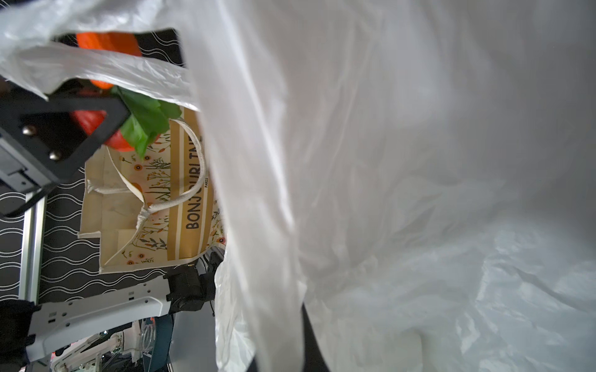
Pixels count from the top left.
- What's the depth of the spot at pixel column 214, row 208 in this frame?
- In camera coordinates, the spot at pixel column 214, row 208 has a depth of 519 millimeters.
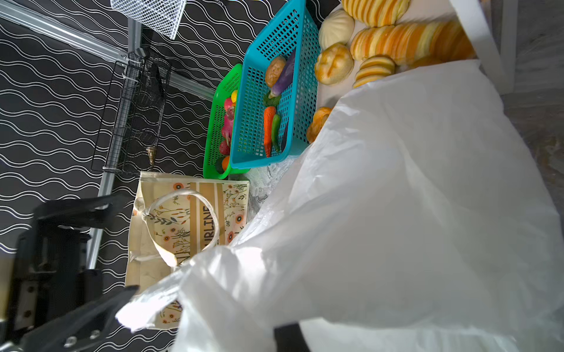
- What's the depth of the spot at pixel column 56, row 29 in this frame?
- In camera coordinates, the spot at pixel column 56, row 29 has a depth of 576 millimeters.
